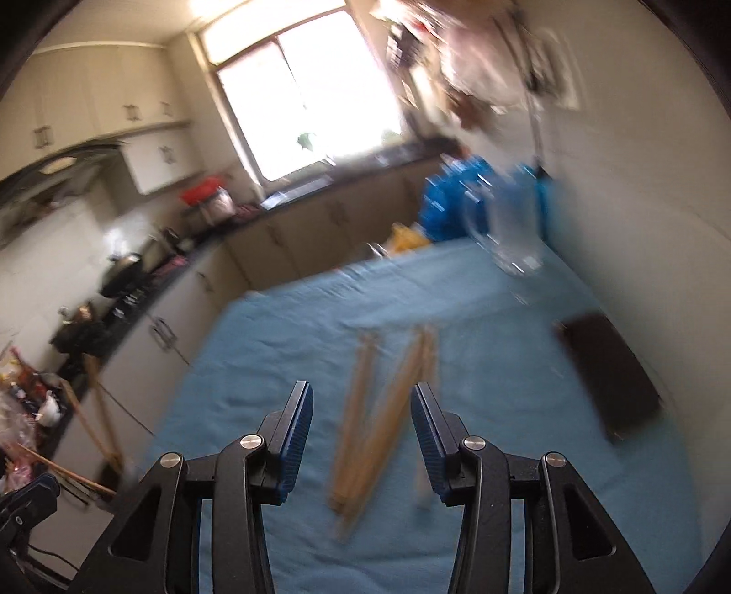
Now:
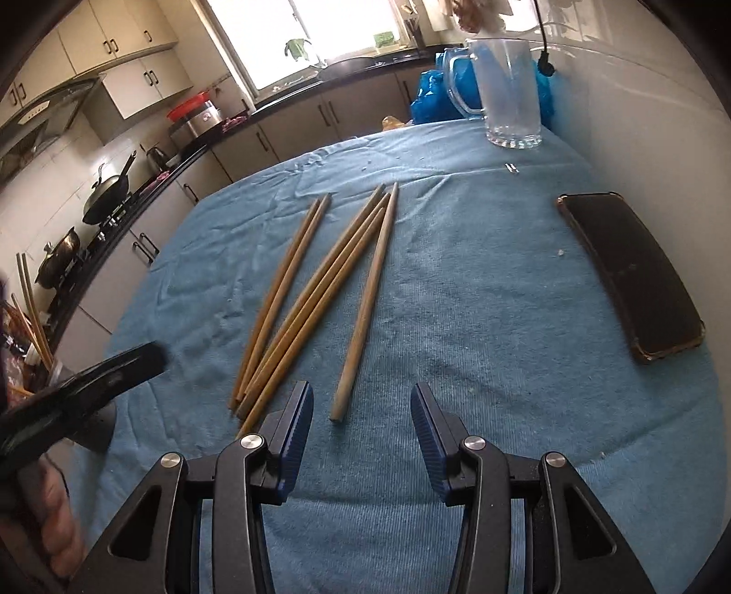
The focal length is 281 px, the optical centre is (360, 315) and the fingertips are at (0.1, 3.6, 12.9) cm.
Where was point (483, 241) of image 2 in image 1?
[504, 371]
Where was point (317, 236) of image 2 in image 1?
[375, 368]
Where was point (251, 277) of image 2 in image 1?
[322, 401]
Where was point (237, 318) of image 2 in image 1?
[320, 439]
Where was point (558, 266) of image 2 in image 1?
[558, 385]
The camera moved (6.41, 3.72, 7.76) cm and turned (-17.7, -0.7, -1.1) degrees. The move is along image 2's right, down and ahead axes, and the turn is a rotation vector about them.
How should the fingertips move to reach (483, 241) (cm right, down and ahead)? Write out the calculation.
Same point in image 1: (504, 371)
Lens distortion: too large to triangulate
Depth: about 19.3 cm
Right of the camera: about 9.3 cm
Down from the camera: about -5.6 cm
Offset = (right, down, depth) - fingertips = (9.3, -5.6, 19.3) - (0.1, 3.6, 12.9) = (9.2, -9.2, 6.4) cm
Would closing now pinch that exact spot? no
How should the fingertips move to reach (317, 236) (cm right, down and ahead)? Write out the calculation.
Same point in image 1: (375, 368)
Lens distortion: small
Corrected for the turn = (375, 368) rotated by (17.7, 0.7, 1.1) degrees = (378, 281)
Shift in x = 378 - 317 = 61 px
Pixels from centre = 378 - 360 = 18 px
Depth = (focal length * move right - pixels from centre * move ahead) / shift = (281 * 6.41 - 18 * 7.76) / 61 = (1801.21 - 139.68) / 61 = 1661.53 / 61 = 27.2 cm
Right of the camera: about -4.3 cm
Down from the camera: about -8.0 cm
Offset = (right, down, depth) - fingertips = (-4.3, -8.0, 27.2) - (0.1, 3.6, 12.9) = (-4.4, -11.6, 14.3) cm
Would closing now pinch that exact spot? no
